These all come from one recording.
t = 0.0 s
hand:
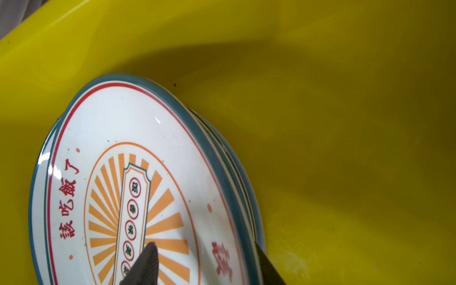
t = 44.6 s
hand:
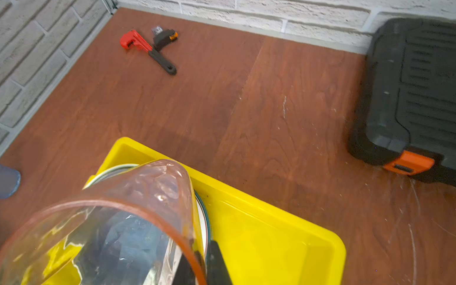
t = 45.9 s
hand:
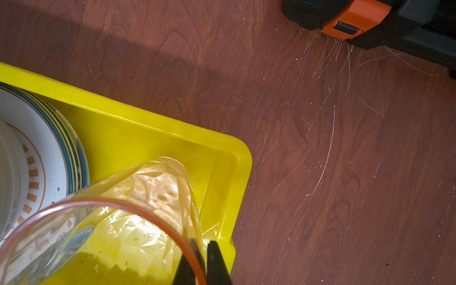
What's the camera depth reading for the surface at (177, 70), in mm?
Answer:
239 millimetres
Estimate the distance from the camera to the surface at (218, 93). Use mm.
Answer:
250 millimetres
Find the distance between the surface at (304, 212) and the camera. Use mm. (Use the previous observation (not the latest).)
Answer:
370 millimetres
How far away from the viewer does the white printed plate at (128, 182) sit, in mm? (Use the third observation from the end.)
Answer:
126 millimetres
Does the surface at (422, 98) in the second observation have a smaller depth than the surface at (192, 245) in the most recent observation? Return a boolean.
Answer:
false
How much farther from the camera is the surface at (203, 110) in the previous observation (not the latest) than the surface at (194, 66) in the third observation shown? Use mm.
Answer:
217 millimetres
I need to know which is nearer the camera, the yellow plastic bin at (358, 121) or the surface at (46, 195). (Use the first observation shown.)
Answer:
the yellow plastic bin at (358, 121)
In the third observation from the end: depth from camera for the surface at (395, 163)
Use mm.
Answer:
130 millimetres
